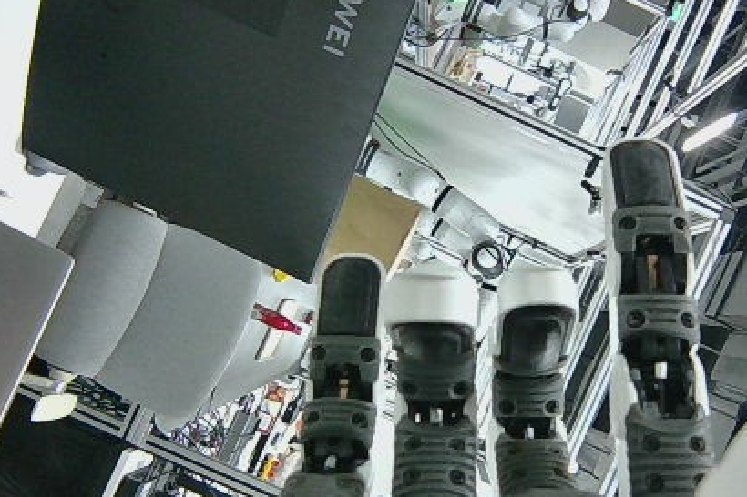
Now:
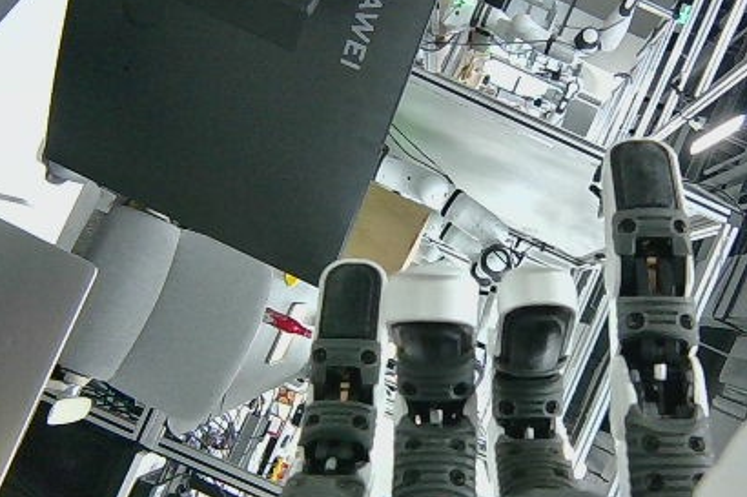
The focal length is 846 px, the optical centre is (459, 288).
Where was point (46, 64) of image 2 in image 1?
[24, 52]
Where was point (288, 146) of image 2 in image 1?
[271, 135]
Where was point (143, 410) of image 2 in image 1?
[129, 407]
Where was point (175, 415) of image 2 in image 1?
[163, 413]
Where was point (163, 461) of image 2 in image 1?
[150, 459]
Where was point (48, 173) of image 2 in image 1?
[27, 164]
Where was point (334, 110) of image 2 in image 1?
[317, 97]
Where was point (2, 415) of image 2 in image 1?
out of view
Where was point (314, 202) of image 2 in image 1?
[297, 193]
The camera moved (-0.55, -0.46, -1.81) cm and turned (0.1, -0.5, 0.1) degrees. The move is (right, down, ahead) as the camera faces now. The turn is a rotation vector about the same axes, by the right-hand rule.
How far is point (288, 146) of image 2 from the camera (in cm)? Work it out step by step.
Match in image 1: (271, 135)
Lens distortion: small
With the camera's turn undone = (271, 135) rotated by (-0.1, 0.5, -0.1) degrees = (279, 137)
Parallax in x = 279 − 288 = -9 px, too small to triangulate
Depth by eye ≈ 78.1 cm
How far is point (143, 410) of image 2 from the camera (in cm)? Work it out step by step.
Match in image 1: (129, 407)
Lens distortion: small
With the camera's turn undone = (129, 407) rotated by (-0.1, 0.5, -0.1) degrees = (138, 409)
Parallax in x = 138 − 143 = -5 px, too small to triangulate
Depth by eye ≈ 209.5 cm
